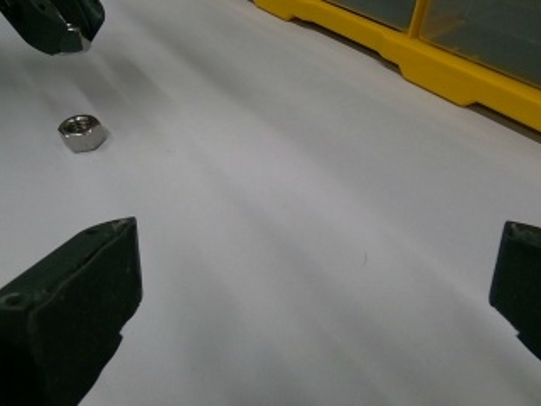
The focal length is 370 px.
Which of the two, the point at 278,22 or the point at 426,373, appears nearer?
the point at 426,373

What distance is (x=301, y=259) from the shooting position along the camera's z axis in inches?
6.46

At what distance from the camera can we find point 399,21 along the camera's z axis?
27.2 cm

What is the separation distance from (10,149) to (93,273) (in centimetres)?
20.1

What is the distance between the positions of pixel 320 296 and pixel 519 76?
192 mm

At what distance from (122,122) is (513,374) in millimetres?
241

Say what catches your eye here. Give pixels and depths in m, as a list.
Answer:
- loose nut (80,132): 0.210 m

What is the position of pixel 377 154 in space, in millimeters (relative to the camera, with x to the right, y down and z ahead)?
(63, -28, 214)

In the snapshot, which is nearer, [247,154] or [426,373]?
[426,373]

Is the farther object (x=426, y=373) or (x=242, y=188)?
(x=242, y=188)

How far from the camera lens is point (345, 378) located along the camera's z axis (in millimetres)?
129

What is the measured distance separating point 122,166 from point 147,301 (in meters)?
0.091

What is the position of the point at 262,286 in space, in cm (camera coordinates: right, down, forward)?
(-0.3, 3.5, 15.5)

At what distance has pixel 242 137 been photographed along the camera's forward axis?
226 mm

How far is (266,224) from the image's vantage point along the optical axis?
0.178m

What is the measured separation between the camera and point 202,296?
0.499 feet

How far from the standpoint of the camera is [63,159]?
213 mm

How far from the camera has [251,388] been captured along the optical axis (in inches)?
5.00
